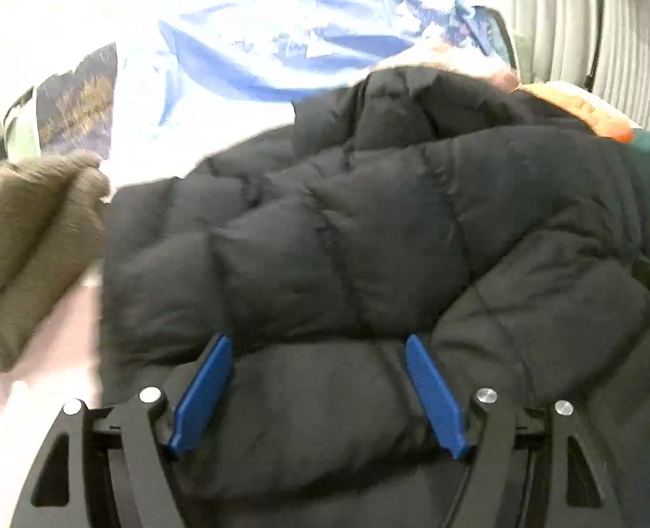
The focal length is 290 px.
Operator: Tell me the distance from the viewpoint to the point at [420, 223].
Robot: approximately 13.0 cm
Operator: I want to know how far the point at [470, 150] is from the black quilted puffer jacket at [341, 244]. It may not be in the frame, in which case answer "N/A".
Robot: approximately 8.6 cm
